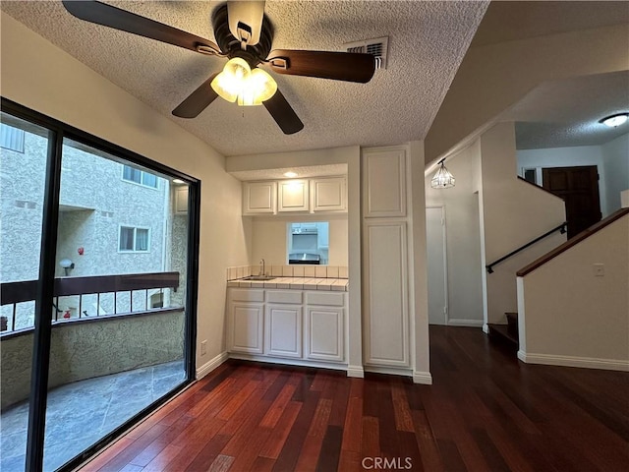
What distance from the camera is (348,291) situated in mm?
2824

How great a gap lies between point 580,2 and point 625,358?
11.4 feet

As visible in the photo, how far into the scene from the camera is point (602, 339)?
2.87 m

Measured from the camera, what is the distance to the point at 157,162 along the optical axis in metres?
2.22

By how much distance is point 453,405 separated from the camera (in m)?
2.20

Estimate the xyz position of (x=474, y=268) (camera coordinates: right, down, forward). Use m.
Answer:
(2.70, 0.56, 4.51)

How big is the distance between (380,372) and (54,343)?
8.77 feet

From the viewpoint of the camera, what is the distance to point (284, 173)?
3.22 m

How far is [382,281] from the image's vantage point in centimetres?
280

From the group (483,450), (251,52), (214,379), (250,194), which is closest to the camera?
(251,52)

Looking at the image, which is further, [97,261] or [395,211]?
[395,211]

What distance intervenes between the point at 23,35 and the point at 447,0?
82.6 inches

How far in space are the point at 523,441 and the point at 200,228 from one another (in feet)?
10.1

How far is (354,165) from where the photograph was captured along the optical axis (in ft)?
9.43

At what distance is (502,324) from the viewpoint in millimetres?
4074

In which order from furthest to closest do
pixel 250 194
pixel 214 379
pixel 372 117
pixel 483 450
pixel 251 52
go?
pixel 250 194
pixel 214 379
pixel 372 117
pixel 483 450
pixel 251 52

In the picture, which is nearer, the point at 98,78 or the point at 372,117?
the point at 98,78

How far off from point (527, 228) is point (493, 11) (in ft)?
10.2

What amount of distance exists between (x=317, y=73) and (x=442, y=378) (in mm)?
2919

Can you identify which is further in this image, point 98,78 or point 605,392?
point 605,392

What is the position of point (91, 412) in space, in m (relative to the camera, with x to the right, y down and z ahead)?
(-1.55, 1.23, 1.86)

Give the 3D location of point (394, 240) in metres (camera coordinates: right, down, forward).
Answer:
(0.84, 0.05, 2.80)

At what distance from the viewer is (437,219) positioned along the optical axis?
465 centimetres
